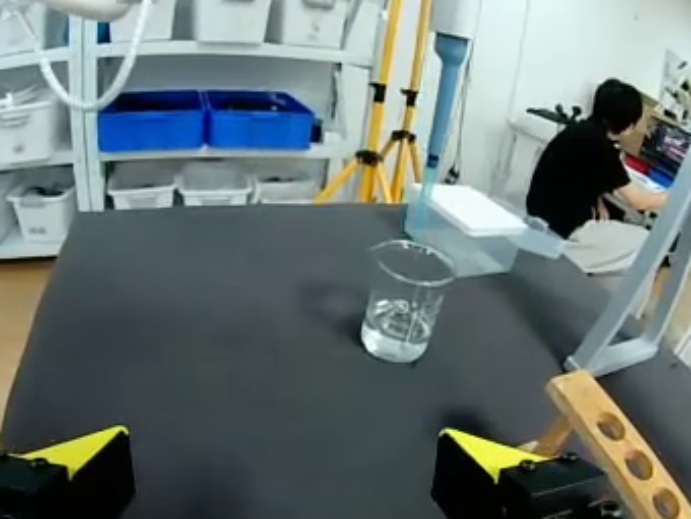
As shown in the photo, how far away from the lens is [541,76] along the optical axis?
258.8cm

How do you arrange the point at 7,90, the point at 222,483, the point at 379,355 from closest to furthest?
1. the point at 222,483
2. the point at 379,355
3. the point at 7,90

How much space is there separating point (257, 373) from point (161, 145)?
56.73 inches

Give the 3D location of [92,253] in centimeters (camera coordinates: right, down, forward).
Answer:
(-27.4, -1.0, 41.0)

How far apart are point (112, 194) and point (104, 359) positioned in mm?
1587

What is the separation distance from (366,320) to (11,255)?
1.864 metres

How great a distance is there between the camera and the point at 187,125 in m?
1.484

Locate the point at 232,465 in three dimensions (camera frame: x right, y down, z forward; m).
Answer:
(-0.066, 0.126, 0.235)

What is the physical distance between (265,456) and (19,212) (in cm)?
181.4

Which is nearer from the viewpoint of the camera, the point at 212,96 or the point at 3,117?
the point at 3,117

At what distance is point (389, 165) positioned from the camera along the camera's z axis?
232.8cm

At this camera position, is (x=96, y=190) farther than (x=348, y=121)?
No

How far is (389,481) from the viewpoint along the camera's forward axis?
24.4 cm

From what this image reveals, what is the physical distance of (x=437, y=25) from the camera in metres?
0.228

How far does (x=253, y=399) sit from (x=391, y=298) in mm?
125

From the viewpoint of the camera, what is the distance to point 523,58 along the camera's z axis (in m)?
2.470

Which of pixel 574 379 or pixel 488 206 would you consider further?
pixel 488 206

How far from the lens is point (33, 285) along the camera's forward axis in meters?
1.469

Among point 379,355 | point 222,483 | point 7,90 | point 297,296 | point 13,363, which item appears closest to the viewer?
point 222,483

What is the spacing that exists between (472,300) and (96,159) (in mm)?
1550

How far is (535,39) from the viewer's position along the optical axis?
7.986 feet

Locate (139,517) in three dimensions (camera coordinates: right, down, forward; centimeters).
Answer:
(-11.1, 14.4, 18.6)

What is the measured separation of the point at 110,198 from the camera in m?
1.646
